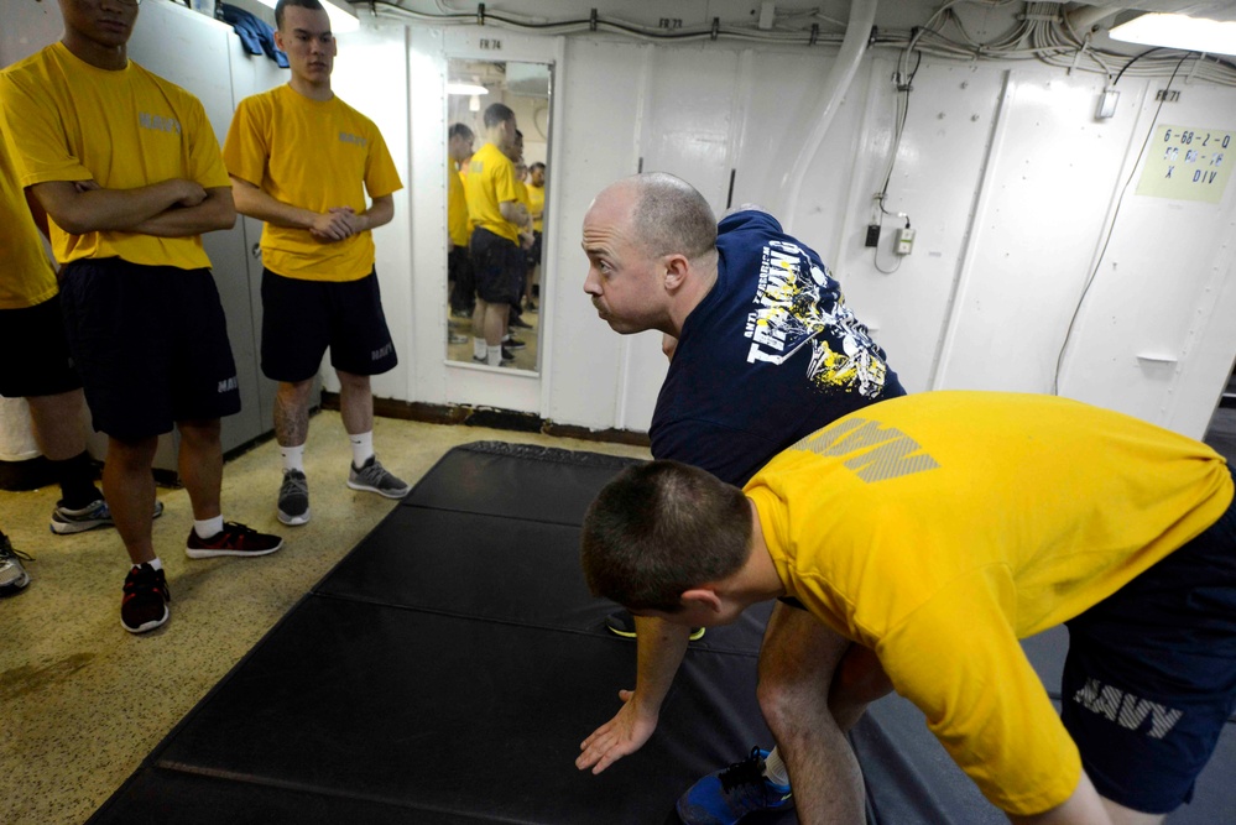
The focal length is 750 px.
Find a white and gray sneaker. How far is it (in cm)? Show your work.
Location: (87, 517)
Opposite edges: (51, 523), (162, 507)
Size in the image = sqrt((162 - 51)**2 + (523 - 507)**2) = 112 px
Physical size ~ 30.9 cm
Depth = focal length * physical size / size in the image = 750 * 30.9 / 112 = 206.9 cm
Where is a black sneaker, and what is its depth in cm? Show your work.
Location: (627, 626)
Opposite edges: (605, 621), (703, 635)
Size in the image = sqrt((703 - 605)**2 + (635 - 621)**2) = 99 px
Physical size ~ 22.8 cm
Depth = focal length * physical size / size in the image = 750 * 22.8 / 99 = 172.7 cm
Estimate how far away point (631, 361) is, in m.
2.955
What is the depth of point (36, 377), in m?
1.859
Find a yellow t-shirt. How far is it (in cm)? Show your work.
Location: (309, 176)
Opposite edges: (277, 87), (349, 280)
Size in the image = sqrt((349 - 277)**2 + (280 - 87)**2) = 206 px
Physical size ~ 56.6 cm
Depth = focal length * physical size / size in the image = 750 * 56.6 / 206 = 206.1 cm
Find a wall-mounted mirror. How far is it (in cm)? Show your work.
Location: (502, 219)
Opposite edges: (493, 365), (497, 63)
Size in the image = sqrt((497 - 493)**2 + (365 - 63)**2) = 302 px
Physical size ~ 112.7 cm
Depth = focal length * physical size / size in the image = 750 * 112.7 / 302 = 279.9 cm
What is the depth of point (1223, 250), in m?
2.658
